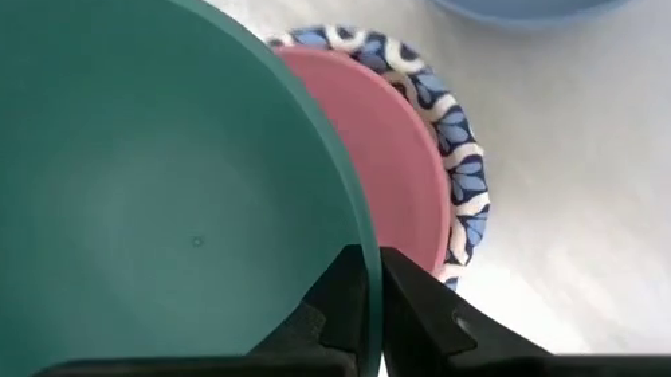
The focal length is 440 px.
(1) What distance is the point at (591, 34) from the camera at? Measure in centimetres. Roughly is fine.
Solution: 24 cm
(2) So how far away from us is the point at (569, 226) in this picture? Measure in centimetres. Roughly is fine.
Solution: 25 cm
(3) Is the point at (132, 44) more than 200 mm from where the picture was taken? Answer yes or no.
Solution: no
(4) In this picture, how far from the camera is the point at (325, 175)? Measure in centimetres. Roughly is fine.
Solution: 12 cm
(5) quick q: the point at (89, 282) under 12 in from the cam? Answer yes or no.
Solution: yes
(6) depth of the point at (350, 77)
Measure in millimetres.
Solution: 197 mm
